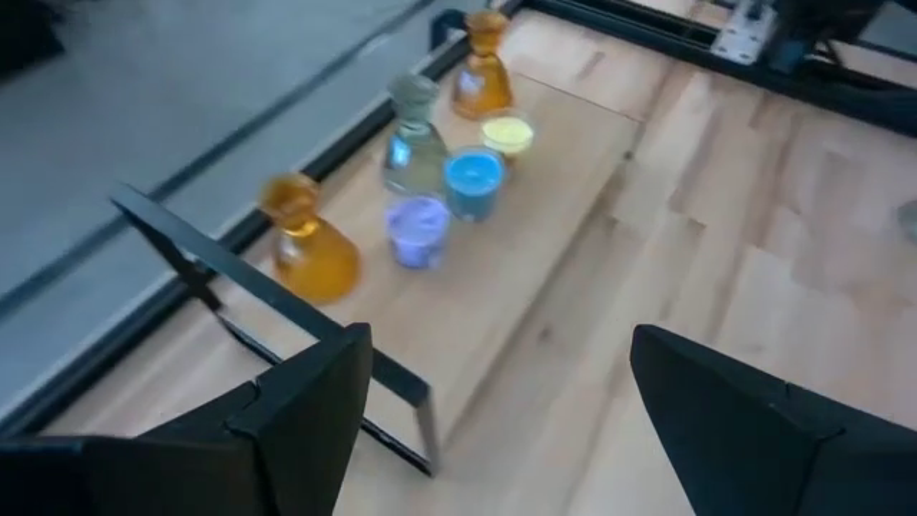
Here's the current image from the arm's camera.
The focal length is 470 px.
Do you know how wide the blue candle holder at pixel (476, 169) is, in metres? Round it.
0.05 m
How wide is the purple cup at pixel (419, 215) where the fingers would close on it, in metres? Round it.
0.05 m
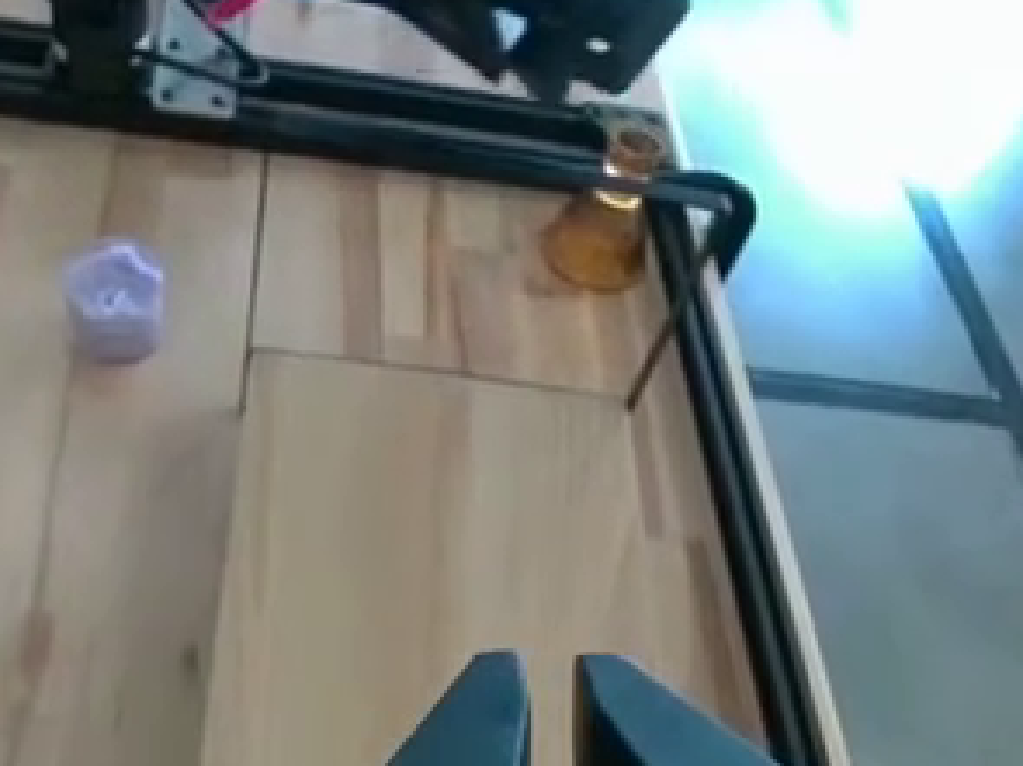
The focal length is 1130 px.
Do you know how wide the lilac holder at pixel (112, 275) is, in metres? Round it.
0.05 m
